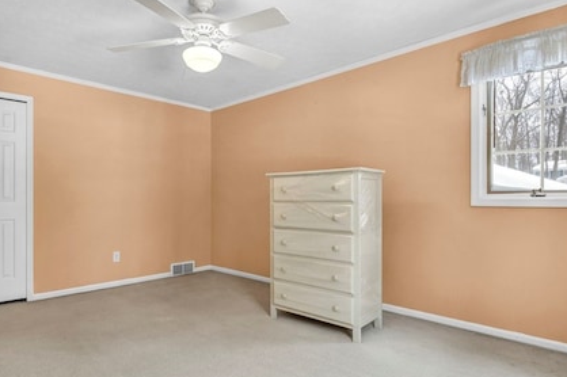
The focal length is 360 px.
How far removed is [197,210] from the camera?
499 centimetres

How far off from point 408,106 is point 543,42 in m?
0.96

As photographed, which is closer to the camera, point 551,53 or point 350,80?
point 551,53

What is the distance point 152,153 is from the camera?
4487mm

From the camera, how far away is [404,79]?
3.45 meters

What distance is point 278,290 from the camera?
125 inches

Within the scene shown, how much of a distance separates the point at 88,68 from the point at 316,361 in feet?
11.2

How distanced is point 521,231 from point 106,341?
124 inches

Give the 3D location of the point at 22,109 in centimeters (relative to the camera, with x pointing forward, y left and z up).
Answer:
(335, 267, 81)

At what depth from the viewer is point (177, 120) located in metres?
4.78

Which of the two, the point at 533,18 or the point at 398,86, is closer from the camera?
the point at 533,18

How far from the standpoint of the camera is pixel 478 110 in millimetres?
3077

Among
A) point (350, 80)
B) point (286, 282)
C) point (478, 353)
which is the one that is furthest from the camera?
point (350, 80)

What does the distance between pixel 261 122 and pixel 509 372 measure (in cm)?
340

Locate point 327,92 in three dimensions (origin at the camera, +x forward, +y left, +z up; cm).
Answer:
(398, -43, 101)

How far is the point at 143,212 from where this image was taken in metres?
4.37

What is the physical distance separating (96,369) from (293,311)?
1.60m

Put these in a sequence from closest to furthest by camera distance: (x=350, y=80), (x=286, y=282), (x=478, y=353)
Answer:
(x=478, y=353), (x=286, y=282), (x=350, y=80)

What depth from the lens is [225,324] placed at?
295cm

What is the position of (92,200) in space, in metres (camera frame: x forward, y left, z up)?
(3.88, 2.21, -0.13)

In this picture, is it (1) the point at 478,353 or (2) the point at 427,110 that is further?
(2) the point at 427,110

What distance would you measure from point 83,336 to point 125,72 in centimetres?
261

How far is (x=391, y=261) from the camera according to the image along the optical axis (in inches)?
138
